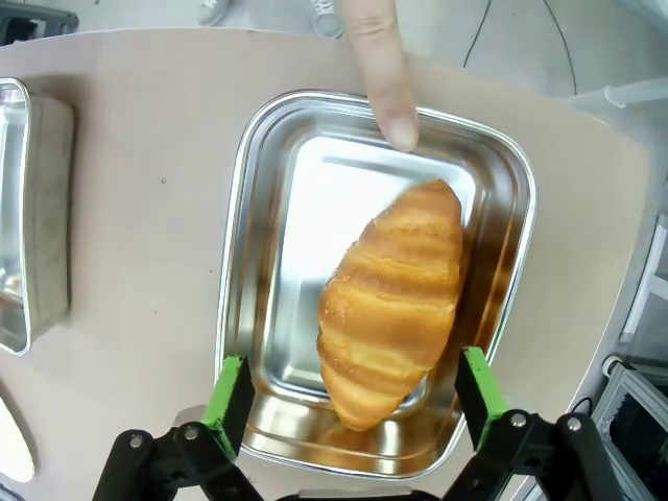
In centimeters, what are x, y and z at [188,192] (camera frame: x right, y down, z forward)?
(-8.7, -3.9, 21.0)

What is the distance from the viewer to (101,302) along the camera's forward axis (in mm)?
234

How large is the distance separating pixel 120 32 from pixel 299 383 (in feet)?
0.85

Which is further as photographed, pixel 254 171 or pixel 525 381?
pixel 525 381

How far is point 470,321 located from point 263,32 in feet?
0.64

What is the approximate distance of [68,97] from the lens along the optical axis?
7.84 inches

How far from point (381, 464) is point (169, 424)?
0.555 ft

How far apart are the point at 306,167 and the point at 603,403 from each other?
145.9 cm

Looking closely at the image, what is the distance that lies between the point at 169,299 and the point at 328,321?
0.11m

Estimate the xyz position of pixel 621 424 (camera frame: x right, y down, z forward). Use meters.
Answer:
(1.045, 0.605, 0.988)

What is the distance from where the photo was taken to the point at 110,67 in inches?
7.60

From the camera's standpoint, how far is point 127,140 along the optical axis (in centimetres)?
20.4

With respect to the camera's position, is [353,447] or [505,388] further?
[505,388]

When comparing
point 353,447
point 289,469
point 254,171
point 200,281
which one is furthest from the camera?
point 289,469

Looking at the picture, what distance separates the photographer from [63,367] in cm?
25.4

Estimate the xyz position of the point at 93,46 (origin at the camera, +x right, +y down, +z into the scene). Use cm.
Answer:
(-16.4, -14.4, 18.9)

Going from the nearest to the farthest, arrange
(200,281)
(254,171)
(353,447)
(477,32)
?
(254,171)
(353,447)
(200,281)
(477,32)

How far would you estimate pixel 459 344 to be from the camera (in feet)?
0.65

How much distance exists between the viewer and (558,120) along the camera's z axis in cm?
18.3

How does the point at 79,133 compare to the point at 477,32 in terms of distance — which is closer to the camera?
the point at 79,133

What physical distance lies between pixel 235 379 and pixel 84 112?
21.2 cm

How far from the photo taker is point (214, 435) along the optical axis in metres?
0.09

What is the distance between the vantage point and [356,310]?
17.4 centimetres
